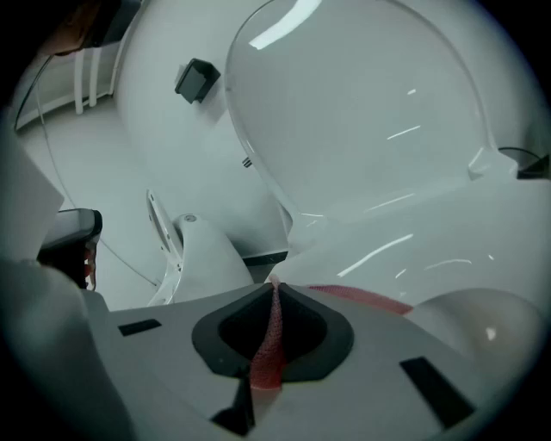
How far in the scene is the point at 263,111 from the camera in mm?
163

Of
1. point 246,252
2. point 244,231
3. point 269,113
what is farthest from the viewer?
point 246,252

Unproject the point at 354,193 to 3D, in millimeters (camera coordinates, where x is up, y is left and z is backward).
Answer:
(35, -103, -157)

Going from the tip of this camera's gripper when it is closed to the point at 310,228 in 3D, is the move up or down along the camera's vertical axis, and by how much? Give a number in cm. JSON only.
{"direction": "up", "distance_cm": 4.0}

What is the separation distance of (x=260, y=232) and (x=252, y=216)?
11.0 centimetres

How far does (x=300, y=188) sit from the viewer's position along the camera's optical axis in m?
0.189

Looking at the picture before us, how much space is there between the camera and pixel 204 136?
53.3cm

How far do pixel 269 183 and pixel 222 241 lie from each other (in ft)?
1.536

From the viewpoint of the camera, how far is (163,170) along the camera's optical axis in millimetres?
818

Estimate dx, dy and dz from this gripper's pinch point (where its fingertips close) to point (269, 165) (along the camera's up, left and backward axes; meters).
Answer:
(0.139, 0.006, -0.091)

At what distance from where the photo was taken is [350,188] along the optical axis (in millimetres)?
157

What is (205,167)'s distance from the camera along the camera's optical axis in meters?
0.643

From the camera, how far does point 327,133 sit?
143mm

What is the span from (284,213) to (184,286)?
44.2 centimetres

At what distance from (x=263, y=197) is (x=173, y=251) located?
467 mm

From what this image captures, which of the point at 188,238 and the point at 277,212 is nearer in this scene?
the point at 188,238

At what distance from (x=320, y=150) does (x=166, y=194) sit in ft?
4.504

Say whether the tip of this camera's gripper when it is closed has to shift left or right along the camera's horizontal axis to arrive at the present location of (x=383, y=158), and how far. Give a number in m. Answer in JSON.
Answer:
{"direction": "right", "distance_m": 0.136}

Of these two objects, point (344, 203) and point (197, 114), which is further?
point (197, 114)

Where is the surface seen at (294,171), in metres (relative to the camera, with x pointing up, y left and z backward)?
(0.071, -0.025, -0.184)

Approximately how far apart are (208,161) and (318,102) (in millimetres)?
657

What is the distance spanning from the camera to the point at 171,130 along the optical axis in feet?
1.879

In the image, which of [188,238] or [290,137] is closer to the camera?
[290,137]

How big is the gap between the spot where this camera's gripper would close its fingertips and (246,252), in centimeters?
91.4

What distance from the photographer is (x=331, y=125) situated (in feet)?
0.448

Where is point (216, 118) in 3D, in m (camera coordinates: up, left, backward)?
(0.449, 0.268, -0.461)

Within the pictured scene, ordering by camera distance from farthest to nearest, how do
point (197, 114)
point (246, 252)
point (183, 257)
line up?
point (246, 252), point (197, 114), point (183, 257)
